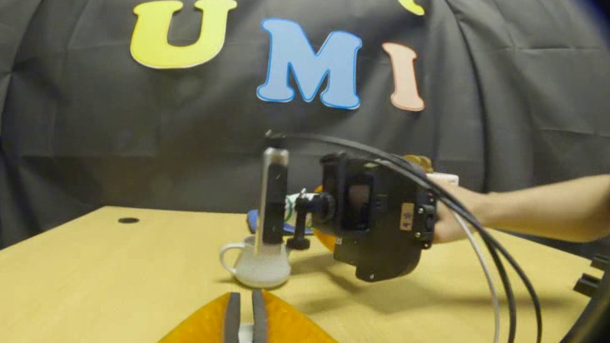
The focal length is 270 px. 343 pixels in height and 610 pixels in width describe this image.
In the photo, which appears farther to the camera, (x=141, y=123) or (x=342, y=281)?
(x=141, y=123)

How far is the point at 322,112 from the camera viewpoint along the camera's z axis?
33.15 inches

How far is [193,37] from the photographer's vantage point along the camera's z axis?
2.225ft

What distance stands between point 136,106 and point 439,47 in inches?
49.14

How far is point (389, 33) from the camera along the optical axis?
0.901m

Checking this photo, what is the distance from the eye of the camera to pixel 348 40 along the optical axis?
842mm

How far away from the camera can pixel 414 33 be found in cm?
94.0

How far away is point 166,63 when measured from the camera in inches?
25.83

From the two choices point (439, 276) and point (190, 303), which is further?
point (439, 276)

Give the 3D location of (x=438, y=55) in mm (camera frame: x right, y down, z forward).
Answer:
(633, -573, 983)

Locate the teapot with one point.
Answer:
(259, 264)

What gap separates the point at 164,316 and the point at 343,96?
2.721 feet

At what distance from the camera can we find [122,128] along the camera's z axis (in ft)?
2.101

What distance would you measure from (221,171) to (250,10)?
0.619m

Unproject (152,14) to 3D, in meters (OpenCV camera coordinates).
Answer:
(-0.450, -0.590, 0.623)

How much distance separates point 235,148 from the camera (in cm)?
76.9

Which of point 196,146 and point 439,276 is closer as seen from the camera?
point 439,276

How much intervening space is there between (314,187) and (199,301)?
613mm
